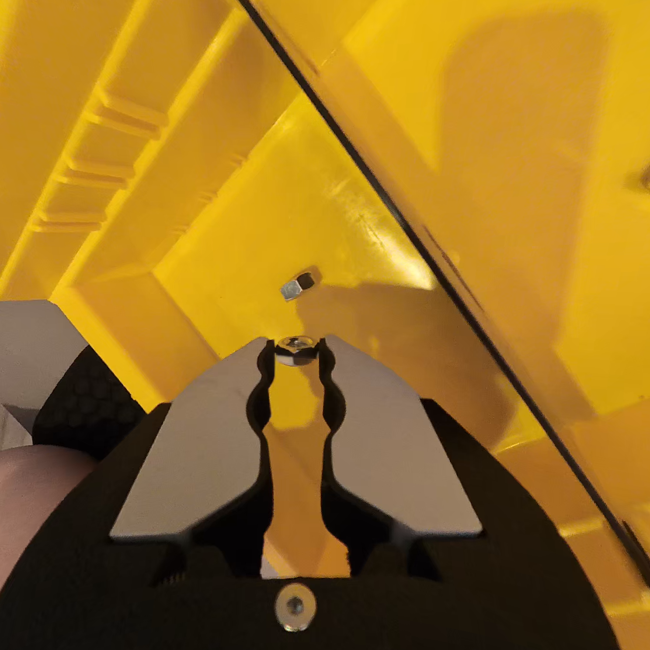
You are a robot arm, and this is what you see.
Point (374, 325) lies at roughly 17.3 centimetres from the camera.
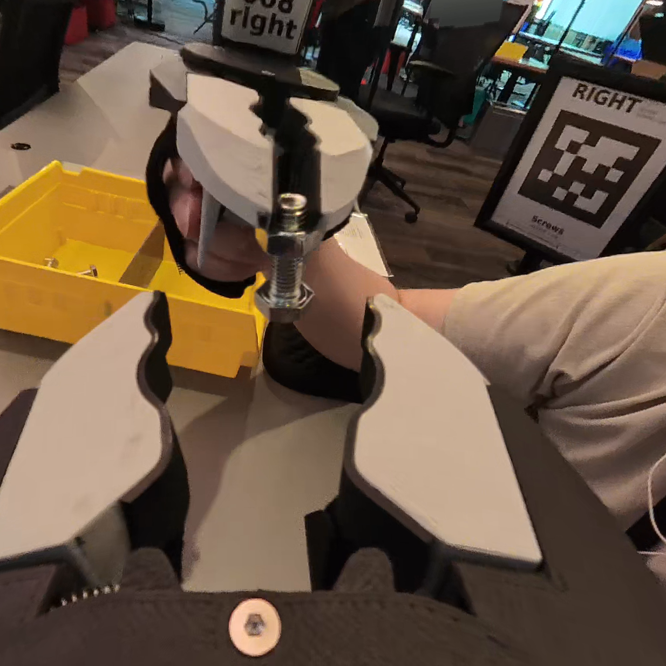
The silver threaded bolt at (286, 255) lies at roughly 12.0 centimetres from the camera.
